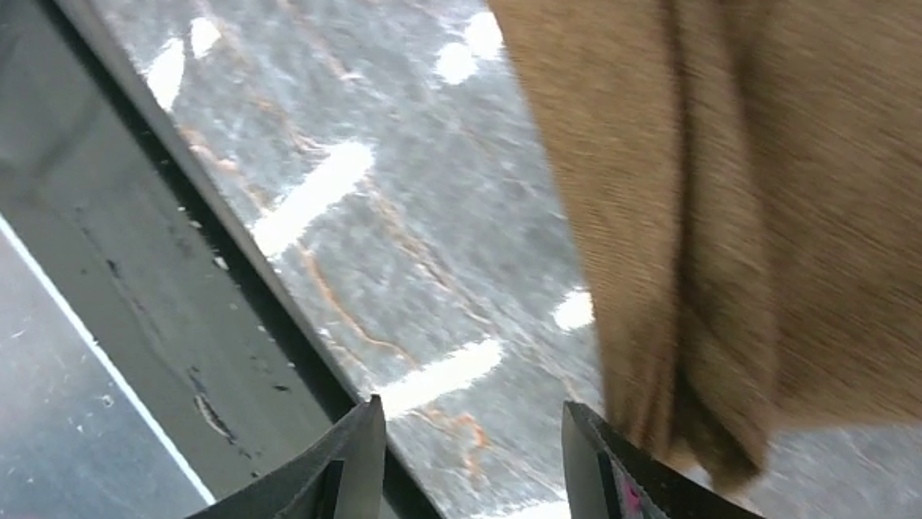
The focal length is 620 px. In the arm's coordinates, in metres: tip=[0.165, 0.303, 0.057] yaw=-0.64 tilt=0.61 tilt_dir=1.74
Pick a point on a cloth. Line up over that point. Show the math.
Cloth: at (763, 121)
Going straight down, the gripper lands at: (544, 336)
Error right in the picture ≈ 0.050 m
Error up in the picture ≈ 0.066 m
Picture right, in the arm's axes = (cos(yaw), sin(yaw)) = (cos(-0.64), sin(-0.64)) = (0.802, -0.597)
Picture up, in the arm's axes = (-sin(yaw), cos(yaw)) = (0.597, 0.802)
Move = error right × picture right + error up × picture up = 0.050 × (0.802, -0.597) + 0.066 × (0.597, 0.802) = (0.080, 0.023) m
Goal = tip + move = (0.165, 0.303) + (0.080, 0.023) = (0.245, 0.326) m
Length of the move = √(0.080² + 0.023²) = 0.083 m
Lined up to begin with (within 0.02 m)? 0.083 ≥ 0.02, so no
